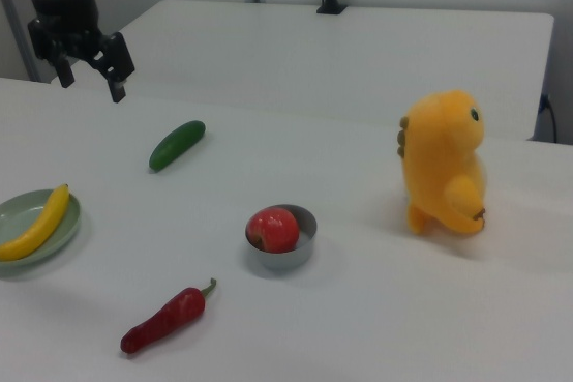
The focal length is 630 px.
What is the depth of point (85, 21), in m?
0.783
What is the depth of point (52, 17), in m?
0.766
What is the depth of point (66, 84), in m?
0.897
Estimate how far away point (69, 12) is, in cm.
76.5
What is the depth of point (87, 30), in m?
0.790
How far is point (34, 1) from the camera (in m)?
0.767
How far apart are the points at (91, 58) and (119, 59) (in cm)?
4.0
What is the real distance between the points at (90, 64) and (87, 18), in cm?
6.6
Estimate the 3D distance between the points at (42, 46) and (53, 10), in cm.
11.3
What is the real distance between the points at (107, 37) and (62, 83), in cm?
13.6
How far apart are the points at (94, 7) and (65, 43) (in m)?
0.067
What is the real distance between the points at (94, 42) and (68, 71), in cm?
11.3
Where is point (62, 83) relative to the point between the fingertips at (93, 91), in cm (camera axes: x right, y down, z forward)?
-4.5, -1.2, 0.5
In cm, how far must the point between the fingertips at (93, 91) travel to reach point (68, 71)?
4.8
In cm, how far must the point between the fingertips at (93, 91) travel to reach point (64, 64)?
5.5
